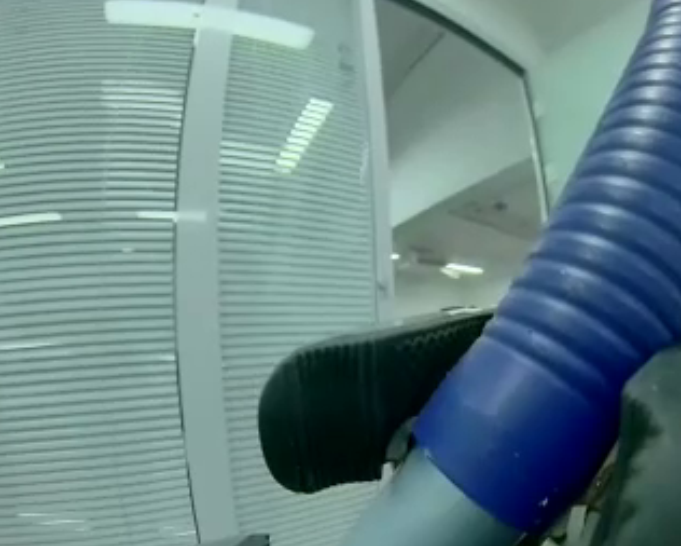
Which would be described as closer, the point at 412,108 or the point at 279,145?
the point at 279,145

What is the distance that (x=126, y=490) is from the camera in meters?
0.51

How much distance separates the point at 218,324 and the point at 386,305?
44.2 cm

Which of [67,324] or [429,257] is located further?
[429,257]

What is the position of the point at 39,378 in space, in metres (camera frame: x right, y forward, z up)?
(-0.612, 0.493, -0.167)

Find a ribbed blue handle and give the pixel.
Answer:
(608, 257)

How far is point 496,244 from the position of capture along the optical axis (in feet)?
15.66

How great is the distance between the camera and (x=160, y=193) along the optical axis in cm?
69.2

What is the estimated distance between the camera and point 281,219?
809mm

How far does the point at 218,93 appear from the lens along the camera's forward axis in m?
0.80

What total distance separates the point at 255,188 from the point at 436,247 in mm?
3969

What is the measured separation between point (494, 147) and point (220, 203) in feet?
7.41

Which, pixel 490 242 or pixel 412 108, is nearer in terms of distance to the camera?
pixel 412 108

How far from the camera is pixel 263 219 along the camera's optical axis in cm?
79.0

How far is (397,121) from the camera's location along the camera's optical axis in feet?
11.47

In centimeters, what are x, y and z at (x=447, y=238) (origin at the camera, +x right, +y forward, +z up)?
(147.2, 457.2, 51.7)

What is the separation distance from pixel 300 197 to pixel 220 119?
274 mm

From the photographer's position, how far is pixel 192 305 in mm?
667
